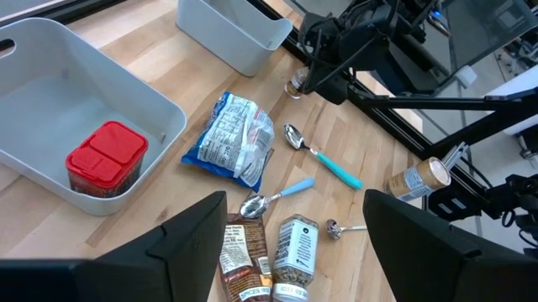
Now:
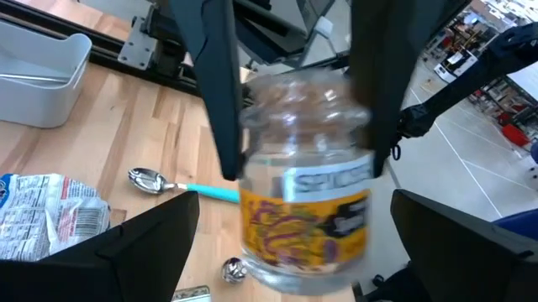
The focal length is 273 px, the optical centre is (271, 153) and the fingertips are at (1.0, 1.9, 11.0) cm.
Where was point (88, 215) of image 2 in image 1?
[264, 136]
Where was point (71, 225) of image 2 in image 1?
[254, 137]
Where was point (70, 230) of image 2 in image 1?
[253, 140]
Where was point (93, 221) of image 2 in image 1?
[265, 141]
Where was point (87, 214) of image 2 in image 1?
[263, 135]
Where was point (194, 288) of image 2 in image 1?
[309, 220]
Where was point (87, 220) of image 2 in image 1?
[263, 139]
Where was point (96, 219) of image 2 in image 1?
[266, 141]
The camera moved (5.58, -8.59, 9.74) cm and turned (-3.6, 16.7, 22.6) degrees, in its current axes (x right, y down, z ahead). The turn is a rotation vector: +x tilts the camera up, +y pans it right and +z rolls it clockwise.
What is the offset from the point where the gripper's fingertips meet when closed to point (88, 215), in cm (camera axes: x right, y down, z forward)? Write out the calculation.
Match in image 1: (264, 136)
Lens distortion: small
Corrected for the turn = (264, 136) rotated by (3.6, -16.7, -22.6) degrees = (173, 138)
Shift in x = 173 - 88 = 85 px
Pixels from centre = 173 - 271 = -98 px
Depth = (focal length * move right - pixels from centre * move ahead) / shift = (273 * 5.58 - (-98) * 9.74) / 85 = (1523.34 - (-954.52)) / 85 = 2477.86 / 85 = 29.2 cm
Right of the camera ≈ -19.8 cm
Down from the camera ≈ 6.7 cm
From the fingertips = (right, down, depth) - fingertips = (-19.8, 6.7, 29.2) - (1.0, 1.9, 11.0) = (-20.8, 4.8, 18.2) cm
If I closed now, would that point be between the fingertips? no
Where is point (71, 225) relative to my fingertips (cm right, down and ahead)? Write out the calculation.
Match in image 1: (254, 137)
Lens distortion: small
Corrected for the turn = (254, 137) rotated by (3.6, -16.7, -22.6) degrees = (163, 143)
Shift in x = 163 - 71 = 92 px
Pixels from centre = 163 - 271 = -108 px
Depth = (focal length * move right - pixels from centre * move ahead) / shift = (273 * 5.58 - (-108) * 9.74) / 92 = (1523.34 - (-1051.92)) / 92 = 2575.26 / 92 = 28.0 cm
Right of the camera ≈ -20.8 cm
Down from the camera ≈ 7.4 cm
From the fingertips = (right, down, depth) - fingertips = (-20.8, 7.4, 28.0) - (1.0, 1.9, 11.0) = (-21.8, 5.5, 17.0) cm
If I closed now, would that point be between the fingertips? no
